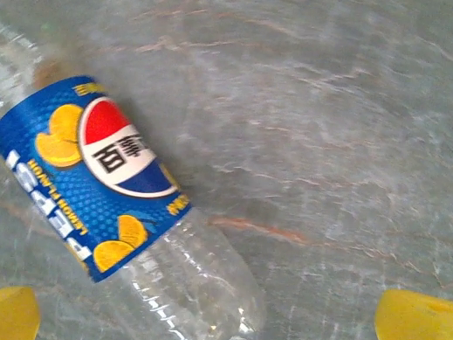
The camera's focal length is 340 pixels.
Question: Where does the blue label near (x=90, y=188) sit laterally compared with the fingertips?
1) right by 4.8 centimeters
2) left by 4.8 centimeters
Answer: 2

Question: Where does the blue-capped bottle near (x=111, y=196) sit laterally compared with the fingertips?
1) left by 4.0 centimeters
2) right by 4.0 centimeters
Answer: 1

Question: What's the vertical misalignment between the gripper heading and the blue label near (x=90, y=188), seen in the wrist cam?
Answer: Up by 0.6 centimeters.

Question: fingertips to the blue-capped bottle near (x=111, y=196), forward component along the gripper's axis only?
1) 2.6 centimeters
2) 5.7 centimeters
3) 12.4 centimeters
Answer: 2

